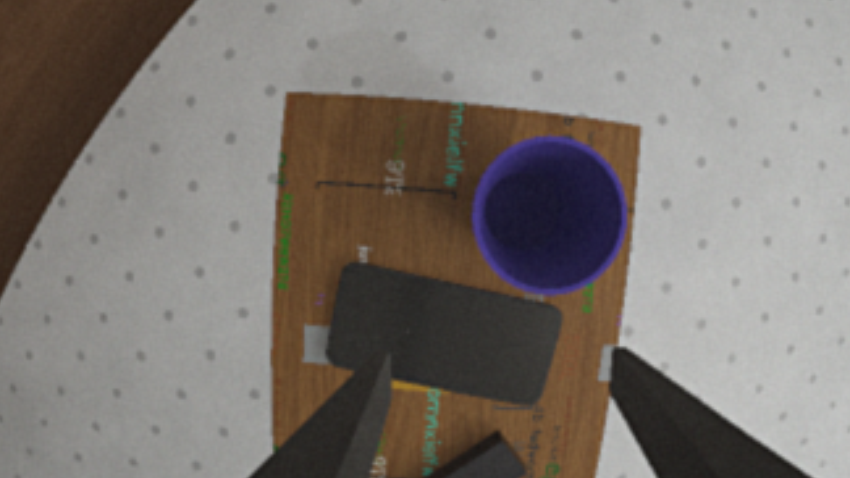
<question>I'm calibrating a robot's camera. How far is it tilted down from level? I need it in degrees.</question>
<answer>86°</answer>
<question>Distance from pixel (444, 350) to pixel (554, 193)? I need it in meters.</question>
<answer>0.13 m</answer>
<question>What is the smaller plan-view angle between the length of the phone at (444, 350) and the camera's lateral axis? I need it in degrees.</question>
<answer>13°</answer>
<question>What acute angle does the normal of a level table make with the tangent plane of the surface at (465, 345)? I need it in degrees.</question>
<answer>90°</answer>
